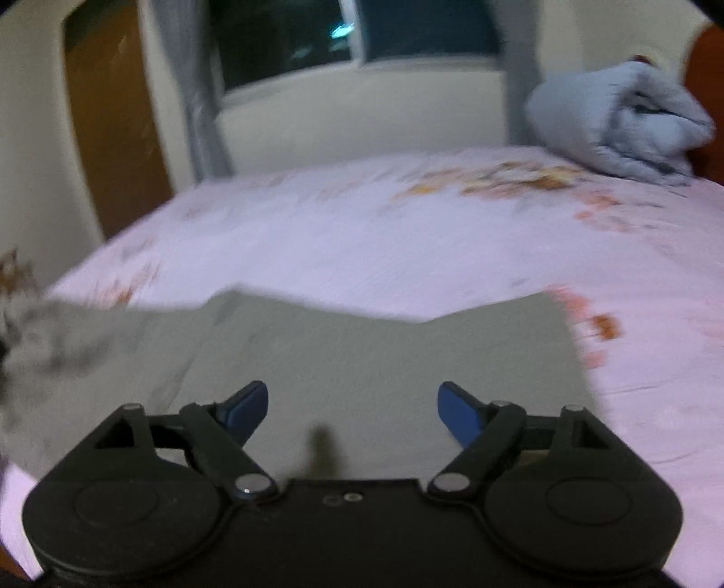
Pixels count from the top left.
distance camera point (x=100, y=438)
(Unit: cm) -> Estimated at 6.3 centimeters.
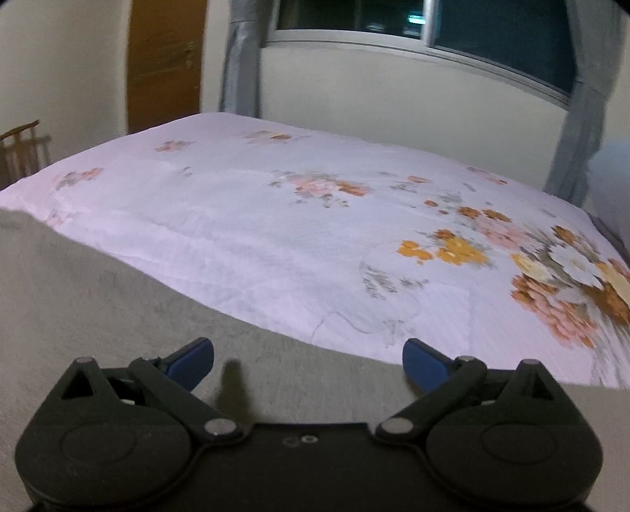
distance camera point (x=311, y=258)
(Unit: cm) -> Estimated at 27.6 centimeters.
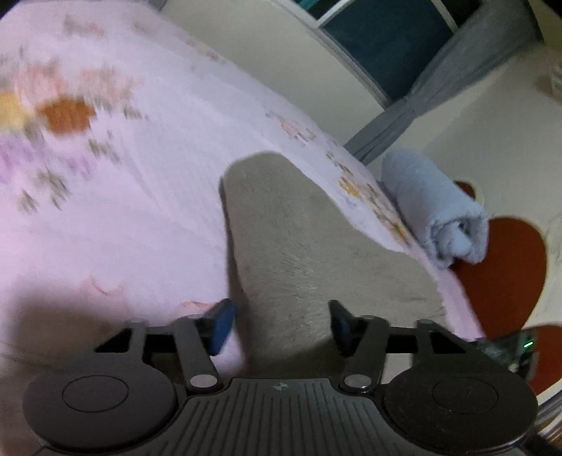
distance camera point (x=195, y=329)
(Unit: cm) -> Estimated at 8.9 centimeters.
